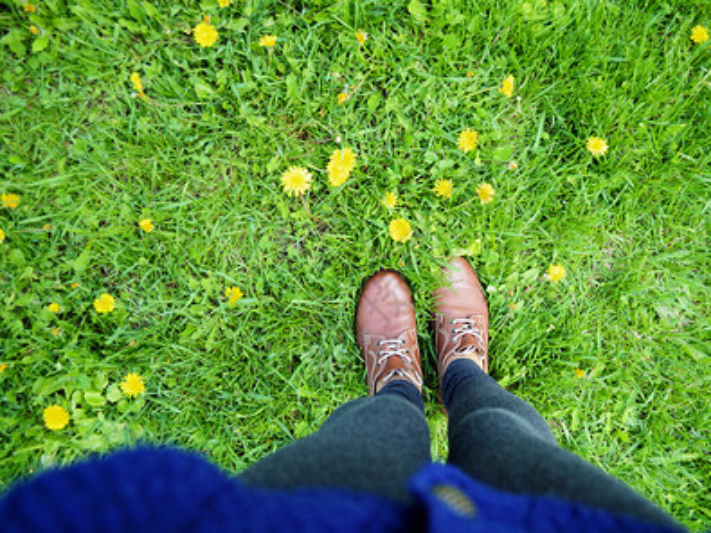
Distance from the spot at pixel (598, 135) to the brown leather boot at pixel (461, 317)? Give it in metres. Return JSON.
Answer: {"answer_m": 0.398}
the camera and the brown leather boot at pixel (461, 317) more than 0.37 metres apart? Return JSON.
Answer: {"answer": true}
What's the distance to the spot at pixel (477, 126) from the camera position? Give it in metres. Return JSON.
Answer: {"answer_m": 0.894}
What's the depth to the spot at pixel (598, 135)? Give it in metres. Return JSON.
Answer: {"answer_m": 0.906}
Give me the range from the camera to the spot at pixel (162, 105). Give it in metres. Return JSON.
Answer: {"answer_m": 0.877}
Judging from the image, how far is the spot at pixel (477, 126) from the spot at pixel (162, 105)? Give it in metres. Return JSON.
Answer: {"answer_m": 0.536}
